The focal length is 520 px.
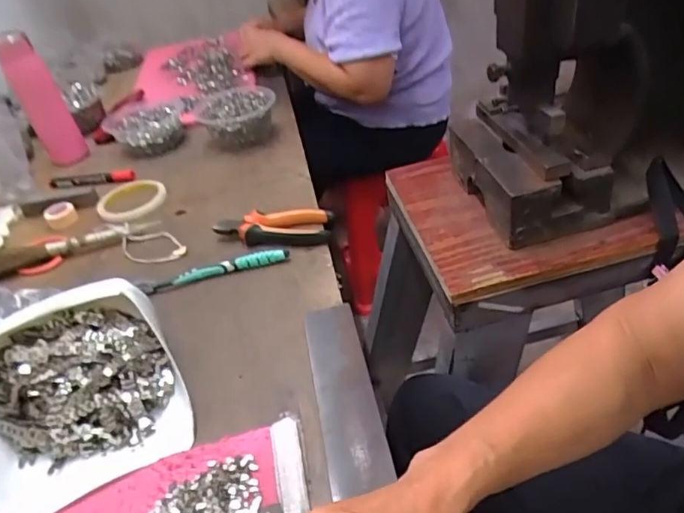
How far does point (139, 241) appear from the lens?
0.709 meters

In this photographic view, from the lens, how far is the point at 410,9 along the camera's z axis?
3.584 feet

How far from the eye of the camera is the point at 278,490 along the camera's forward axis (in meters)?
0.396

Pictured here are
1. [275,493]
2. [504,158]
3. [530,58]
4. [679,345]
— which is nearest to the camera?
[679,345]

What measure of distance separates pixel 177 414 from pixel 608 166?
53.5cm

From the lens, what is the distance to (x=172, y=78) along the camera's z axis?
49.93 inches

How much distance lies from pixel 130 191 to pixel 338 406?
526 mm

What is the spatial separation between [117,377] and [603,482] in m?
0.469

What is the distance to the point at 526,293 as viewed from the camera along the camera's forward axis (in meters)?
0.601

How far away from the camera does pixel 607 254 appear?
594mm

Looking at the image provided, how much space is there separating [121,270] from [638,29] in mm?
670

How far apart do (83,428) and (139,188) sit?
0.438 meters

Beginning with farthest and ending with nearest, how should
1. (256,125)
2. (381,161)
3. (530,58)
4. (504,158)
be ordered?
(381,161) > (256,125) > (504,158) > (530,58)

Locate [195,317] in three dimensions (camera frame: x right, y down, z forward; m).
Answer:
(-0.153, 0.063, 0.557)

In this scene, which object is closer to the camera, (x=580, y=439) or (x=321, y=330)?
(x=580, y=439)

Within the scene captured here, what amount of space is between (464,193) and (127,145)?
1.920ft

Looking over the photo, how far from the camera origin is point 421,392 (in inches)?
24.05

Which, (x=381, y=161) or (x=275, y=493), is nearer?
(x=275, y=493)

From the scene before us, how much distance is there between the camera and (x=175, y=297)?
23.67 inches

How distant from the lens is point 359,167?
1264mm

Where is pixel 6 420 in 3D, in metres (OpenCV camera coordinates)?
(-0.278, 0.136, 0.457)

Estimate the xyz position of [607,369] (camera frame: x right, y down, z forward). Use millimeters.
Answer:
(190, 80, 364)
